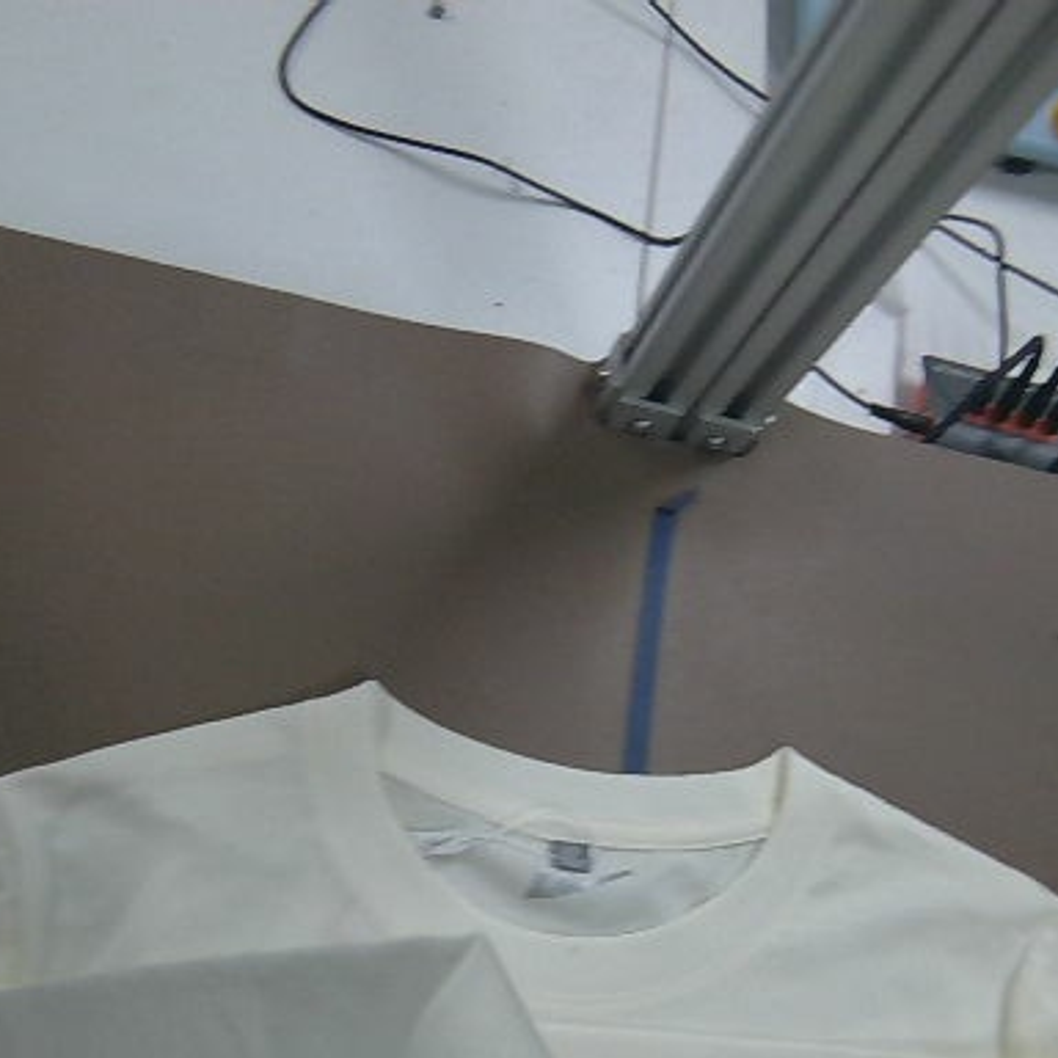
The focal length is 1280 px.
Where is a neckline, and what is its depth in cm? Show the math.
Location: (367, 737)
Opposite edges: (322, 821), (789, 897)
Size in the image = √((789 - 322)² + (897 - 821)²) = 473 px
Physical size ≈ 16.8 cm
Distance = focal length × physical size / size in the image = 1280 × 16.8 / 473 = 45.5 cm
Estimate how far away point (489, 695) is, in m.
0.475
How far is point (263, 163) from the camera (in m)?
0.626
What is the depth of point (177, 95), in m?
0.627
